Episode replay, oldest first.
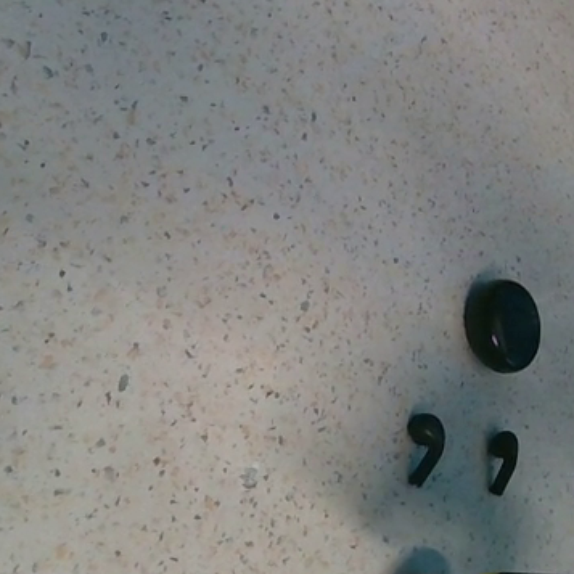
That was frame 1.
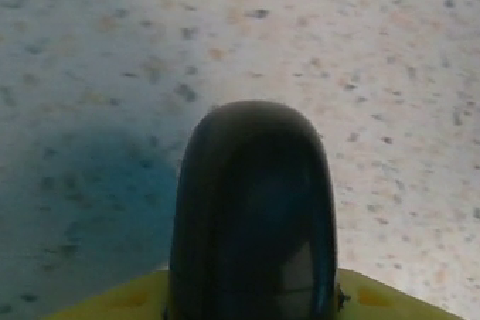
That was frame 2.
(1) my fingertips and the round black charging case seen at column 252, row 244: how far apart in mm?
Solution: 33 millimetres.
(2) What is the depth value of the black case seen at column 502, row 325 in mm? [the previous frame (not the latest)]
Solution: 318 millimetres.
